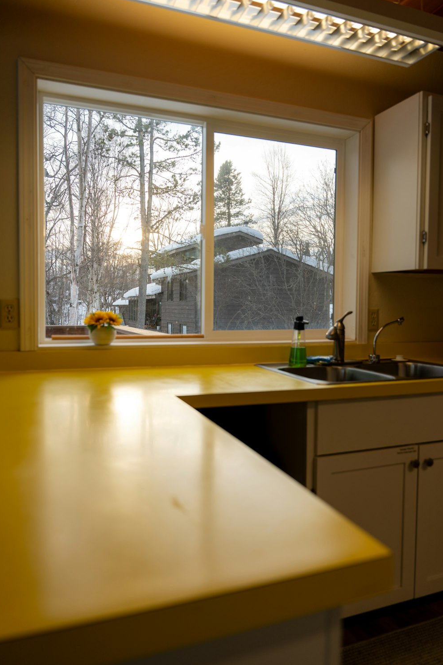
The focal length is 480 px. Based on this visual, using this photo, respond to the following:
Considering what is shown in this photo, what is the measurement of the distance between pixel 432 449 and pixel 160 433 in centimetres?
129

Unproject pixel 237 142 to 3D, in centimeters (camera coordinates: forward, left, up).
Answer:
(245, -8, 96)

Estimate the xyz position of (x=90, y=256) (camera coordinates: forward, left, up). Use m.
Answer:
(2.17, 0.59, 0.34)

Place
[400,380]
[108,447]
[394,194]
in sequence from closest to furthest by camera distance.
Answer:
[108,447] < [400,380] < [394,194]

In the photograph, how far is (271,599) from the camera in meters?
0.47

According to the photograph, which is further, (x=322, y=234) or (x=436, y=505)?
(x=322, y=234)

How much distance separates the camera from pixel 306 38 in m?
1.88

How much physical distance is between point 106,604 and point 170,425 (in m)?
0.66

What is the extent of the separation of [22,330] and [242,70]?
1543 millimetres

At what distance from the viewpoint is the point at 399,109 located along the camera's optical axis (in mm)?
2382

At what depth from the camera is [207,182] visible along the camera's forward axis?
2358 millimetres

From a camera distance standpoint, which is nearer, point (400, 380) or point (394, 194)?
point (400, 380)

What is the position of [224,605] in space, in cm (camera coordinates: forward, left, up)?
(45, 0, -25)

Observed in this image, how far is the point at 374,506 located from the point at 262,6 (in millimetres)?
1836

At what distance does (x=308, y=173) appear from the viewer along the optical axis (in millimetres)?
2603

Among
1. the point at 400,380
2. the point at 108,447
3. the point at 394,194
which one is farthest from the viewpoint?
the point at 394,194

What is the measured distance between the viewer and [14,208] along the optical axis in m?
1.93

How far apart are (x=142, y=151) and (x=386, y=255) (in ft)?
4.29

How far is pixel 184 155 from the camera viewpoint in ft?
7.69

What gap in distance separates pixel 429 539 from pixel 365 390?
68 cm

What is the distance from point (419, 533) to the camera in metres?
1.85

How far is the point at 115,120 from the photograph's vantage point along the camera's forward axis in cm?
220
